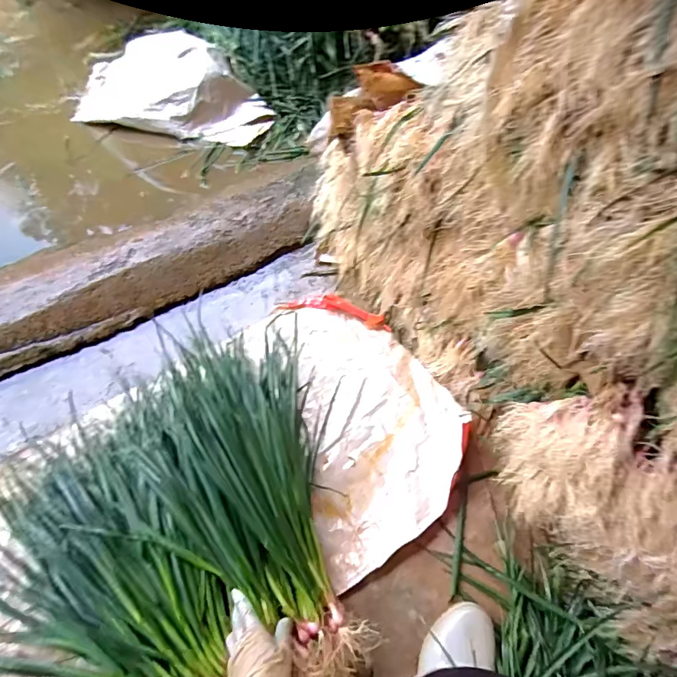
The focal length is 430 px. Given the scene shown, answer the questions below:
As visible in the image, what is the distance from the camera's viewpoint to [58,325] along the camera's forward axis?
91.7 cm

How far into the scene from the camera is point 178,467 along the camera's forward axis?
699mm

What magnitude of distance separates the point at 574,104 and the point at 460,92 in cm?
22.0

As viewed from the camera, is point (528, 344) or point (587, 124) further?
point (528, 344)

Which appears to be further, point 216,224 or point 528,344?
point 216,224

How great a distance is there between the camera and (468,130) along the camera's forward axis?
2.073ft

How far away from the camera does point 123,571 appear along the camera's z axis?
2.116ft

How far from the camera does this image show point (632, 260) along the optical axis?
43.9cm

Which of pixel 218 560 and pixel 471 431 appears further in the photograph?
pixel 471 431

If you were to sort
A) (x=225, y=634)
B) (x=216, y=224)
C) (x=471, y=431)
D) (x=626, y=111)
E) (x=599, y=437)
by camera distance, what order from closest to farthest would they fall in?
(x=626, y=111) → (x=599, y=437) → (x=225, y=634) → (x=471, y=431) → (x=216, y=224)

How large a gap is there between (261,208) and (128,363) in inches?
19.09

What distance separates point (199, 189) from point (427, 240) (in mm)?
730

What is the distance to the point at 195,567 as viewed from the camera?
63.5 centimetres

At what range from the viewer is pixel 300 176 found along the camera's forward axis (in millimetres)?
1127

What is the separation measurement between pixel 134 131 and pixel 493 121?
122.5 centimetres

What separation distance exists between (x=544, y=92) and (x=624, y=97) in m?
0.085

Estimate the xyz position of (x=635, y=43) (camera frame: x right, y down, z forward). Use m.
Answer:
(0.293, -0.291, 0.423)

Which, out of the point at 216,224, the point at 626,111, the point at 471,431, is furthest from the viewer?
the point at 216,224

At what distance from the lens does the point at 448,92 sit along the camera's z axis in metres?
0.670

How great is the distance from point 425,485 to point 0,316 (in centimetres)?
96.3

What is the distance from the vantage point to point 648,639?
0.554m

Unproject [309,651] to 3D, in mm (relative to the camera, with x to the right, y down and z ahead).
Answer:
(-38, 419, 574)

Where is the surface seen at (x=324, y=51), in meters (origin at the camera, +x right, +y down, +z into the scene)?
(-0.045, -0.908, 1.356)
